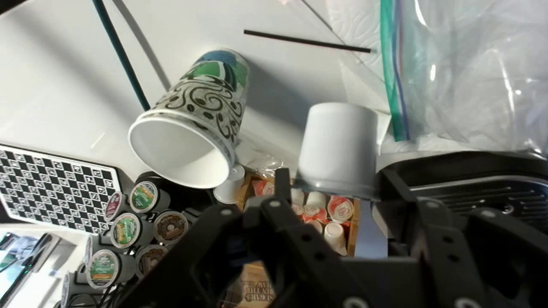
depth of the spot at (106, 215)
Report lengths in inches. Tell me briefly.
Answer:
Seen from the camera, the spot at (106, 215) lies at a depth of 20.0 in.
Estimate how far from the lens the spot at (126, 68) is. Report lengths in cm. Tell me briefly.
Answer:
The z-distance from the camera to the spot at (126, 68) is 34.6 cm.
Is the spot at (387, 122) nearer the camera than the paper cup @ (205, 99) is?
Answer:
No.
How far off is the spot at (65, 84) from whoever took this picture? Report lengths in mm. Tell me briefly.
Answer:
In this image, the depth of the spot at (65, 84) is roughly 424 mm.
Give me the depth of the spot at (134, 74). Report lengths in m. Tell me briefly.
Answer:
The distance from the camera to the spot at (134, 74) is 0.355 m.
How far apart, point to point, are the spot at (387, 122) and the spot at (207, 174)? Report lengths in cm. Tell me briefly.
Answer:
Measured point to point, the spot at (387, 122) and the spot at (207, 174) are 19.0 cm apart.
